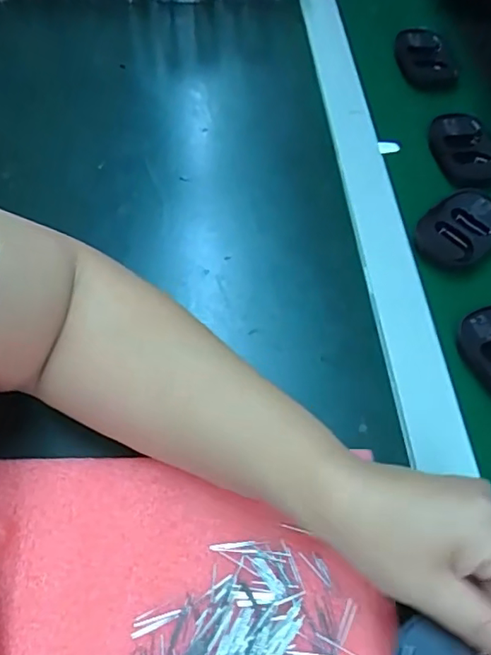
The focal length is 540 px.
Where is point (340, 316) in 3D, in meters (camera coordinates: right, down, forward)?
(0.070, -0.008, 0.398)

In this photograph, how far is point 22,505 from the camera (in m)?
0.313

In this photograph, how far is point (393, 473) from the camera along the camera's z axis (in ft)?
0.894

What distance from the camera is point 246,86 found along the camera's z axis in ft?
1.800

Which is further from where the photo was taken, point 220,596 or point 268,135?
point 268,135

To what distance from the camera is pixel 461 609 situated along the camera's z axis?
23.1 cm

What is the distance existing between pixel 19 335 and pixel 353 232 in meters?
0.270

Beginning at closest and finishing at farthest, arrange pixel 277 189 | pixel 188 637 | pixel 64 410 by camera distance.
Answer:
pixel 188 637, pixel 64 410, pixel 277 189

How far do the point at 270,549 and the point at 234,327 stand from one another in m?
0.161

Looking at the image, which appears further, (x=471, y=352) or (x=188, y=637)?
(x=471, y=352)

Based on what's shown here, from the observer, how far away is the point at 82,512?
31.0 cm

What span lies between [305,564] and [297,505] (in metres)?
0.047

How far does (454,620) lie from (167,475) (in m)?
0.175

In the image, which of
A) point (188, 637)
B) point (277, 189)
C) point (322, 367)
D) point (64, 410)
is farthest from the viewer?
point (277, 189)

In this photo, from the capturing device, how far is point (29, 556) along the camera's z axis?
296 mm

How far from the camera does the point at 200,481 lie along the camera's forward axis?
12.72 inches

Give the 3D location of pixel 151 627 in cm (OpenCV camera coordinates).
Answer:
(-5.0, 15.9, 27.7)

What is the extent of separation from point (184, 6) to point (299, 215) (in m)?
0.327

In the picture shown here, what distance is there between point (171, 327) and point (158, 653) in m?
0.174

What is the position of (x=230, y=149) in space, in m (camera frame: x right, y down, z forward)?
(-0.013, -0.162, 0.510)

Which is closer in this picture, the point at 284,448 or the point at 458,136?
the point at 284,448

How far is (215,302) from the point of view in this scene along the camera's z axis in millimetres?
409

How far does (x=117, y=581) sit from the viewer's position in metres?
0.291
